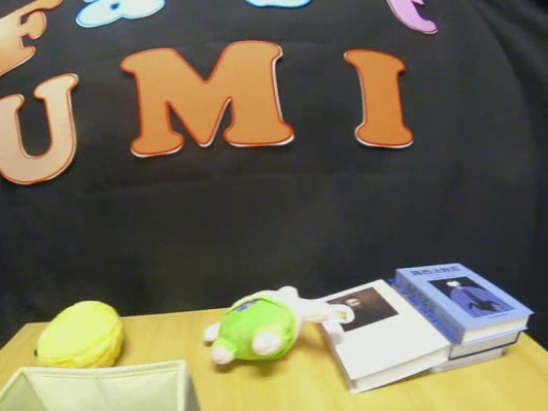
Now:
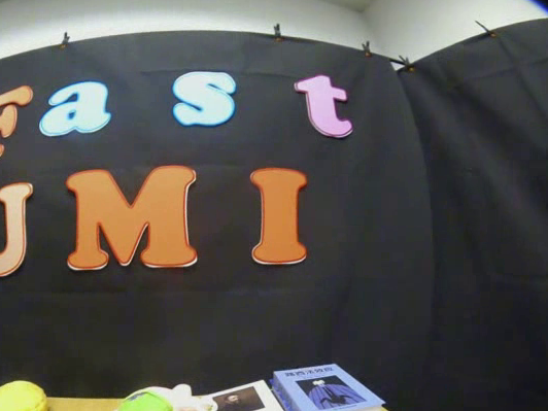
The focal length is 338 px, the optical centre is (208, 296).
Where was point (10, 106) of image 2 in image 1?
[36, 12]
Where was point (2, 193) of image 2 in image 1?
[39, 90]
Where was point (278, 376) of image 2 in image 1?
[404, 275]
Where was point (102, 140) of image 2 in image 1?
[158, 24]
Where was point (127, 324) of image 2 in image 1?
[213, 221]
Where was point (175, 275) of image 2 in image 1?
[269, 156]
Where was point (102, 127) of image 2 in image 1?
[156, 11]
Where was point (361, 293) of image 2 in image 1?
[467, 191]
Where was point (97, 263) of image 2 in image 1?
[169, 146]
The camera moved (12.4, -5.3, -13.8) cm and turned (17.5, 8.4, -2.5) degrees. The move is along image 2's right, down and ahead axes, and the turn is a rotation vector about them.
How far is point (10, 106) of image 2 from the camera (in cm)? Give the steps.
Same point in image 1: (36, 12)
Lens distortion: too large to triangulate
Estimated depth: about 78.2 cm
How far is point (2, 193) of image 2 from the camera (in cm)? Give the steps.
Same point in image 1: (39, 90)
Lens distortion: too large to triangulate
Estimated depth: about 81.2 cm
